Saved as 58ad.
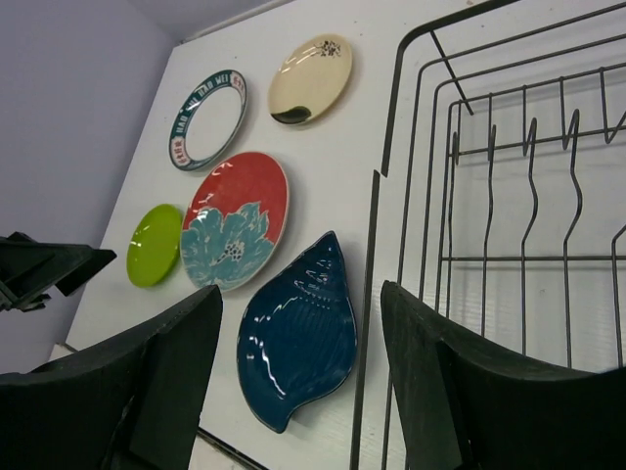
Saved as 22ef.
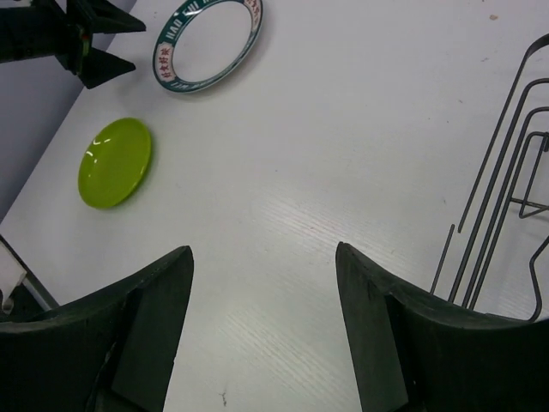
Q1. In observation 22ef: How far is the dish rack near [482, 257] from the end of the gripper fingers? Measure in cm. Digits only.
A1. 22.9

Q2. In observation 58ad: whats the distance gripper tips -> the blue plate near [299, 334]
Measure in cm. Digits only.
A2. 29.6

